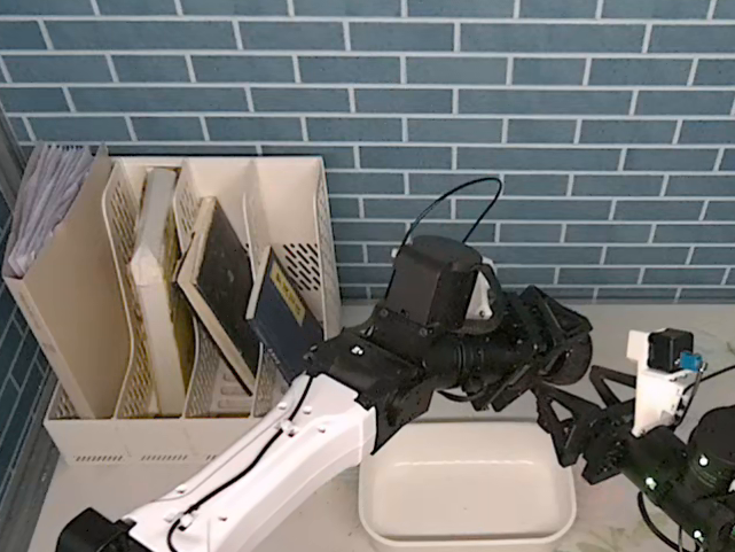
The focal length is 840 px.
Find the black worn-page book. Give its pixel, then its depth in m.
(213, 280), 1.004 m
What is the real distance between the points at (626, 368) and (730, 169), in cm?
29.3
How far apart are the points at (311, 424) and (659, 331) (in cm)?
31.4
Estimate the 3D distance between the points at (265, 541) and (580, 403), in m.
0.306
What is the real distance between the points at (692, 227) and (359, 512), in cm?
61.0
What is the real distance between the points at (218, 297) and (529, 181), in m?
0.427
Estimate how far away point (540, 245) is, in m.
1.203
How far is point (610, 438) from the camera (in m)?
0.715
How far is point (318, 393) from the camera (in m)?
0.593
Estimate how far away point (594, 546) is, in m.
0.988
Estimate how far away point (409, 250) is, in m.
0.636
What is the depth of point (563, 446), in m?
0.748
